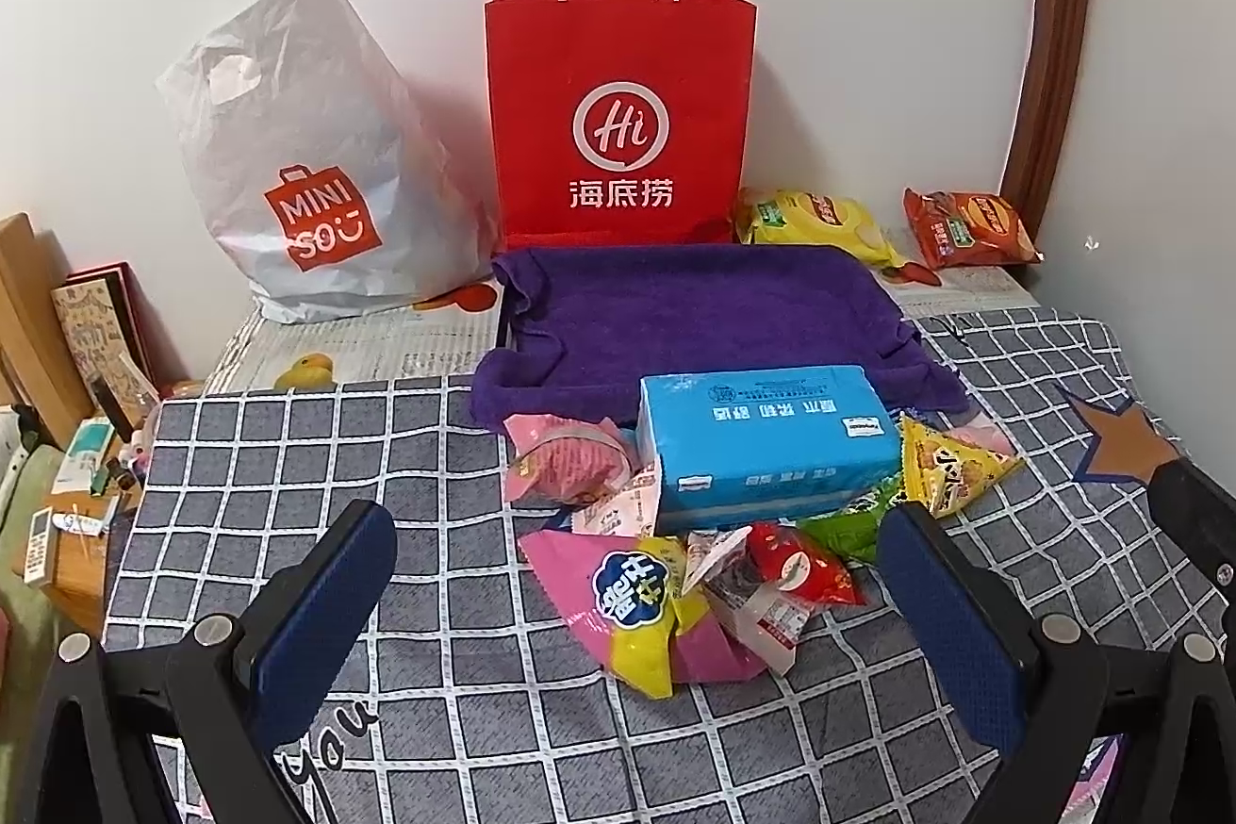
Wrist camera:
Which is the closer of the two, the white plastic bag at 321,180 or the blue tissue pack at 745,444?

blue tissue pack

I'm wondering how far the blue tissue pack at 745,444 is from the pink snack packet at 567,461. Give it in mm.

102

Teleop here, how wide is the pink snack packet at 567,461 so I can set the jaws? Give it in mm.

49

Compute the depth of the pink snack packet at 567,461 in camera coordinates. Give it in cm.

32.0

